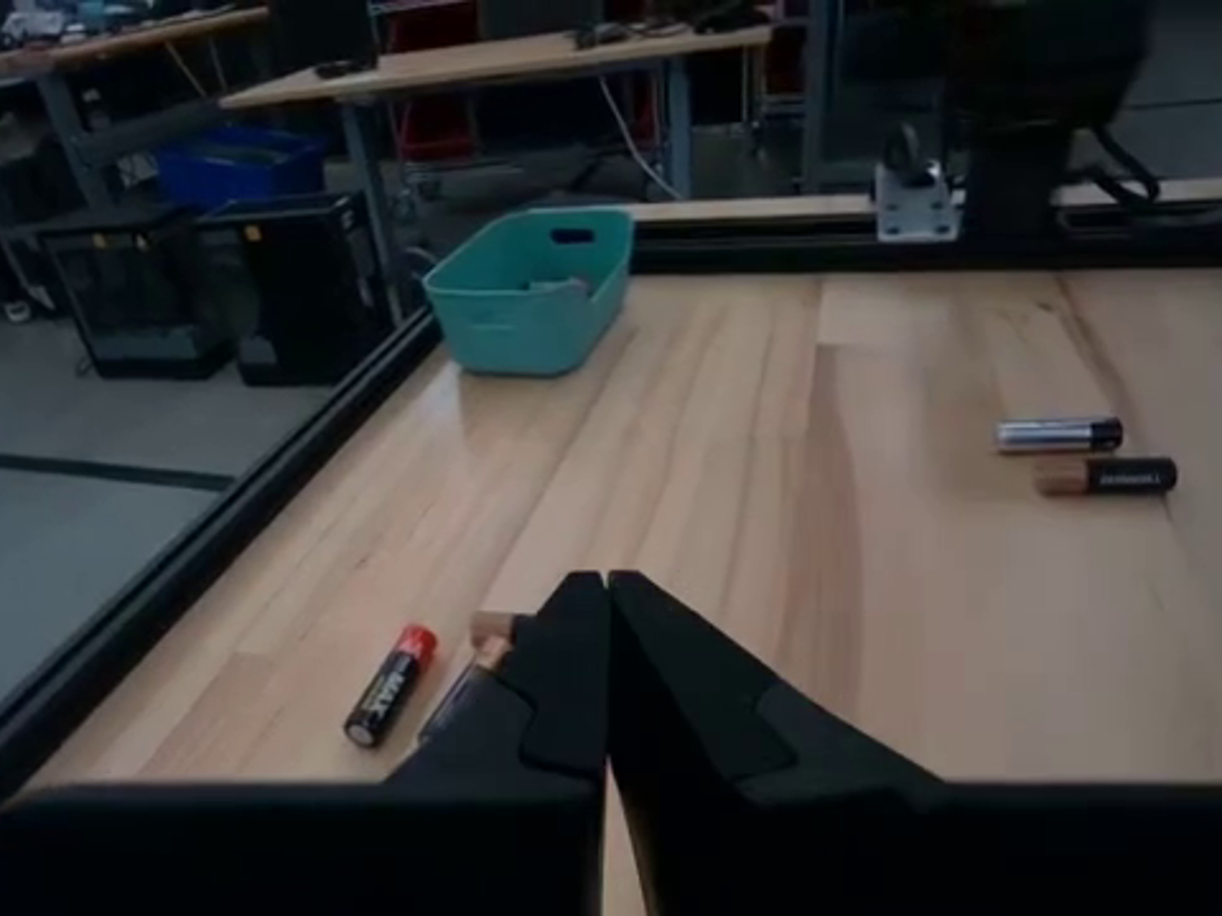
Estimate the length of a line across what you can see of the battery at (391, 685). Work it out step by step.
Actual size: about 4.7 cm
Endpoints: (358, 741), (425, 630)
Apparent size = sqrt((425 - 358)^2 + (741 - 630)^2) = 130 px
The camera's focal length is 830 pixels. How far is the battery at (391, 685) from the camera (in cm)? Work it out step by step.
Depth = focal length * actual size / apparent size = 830 * 4.7 / 130 = 30.0 cm
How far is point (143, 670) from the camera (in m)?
0.34
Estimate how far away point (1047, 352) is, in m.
0.44
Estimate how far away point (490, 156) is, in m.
3.30
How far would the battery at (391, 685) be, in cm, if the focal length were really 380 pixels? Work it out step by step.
Depth = focal length * actual size / apparent size = 380 * 4.7 / 130 = 13.7 cm
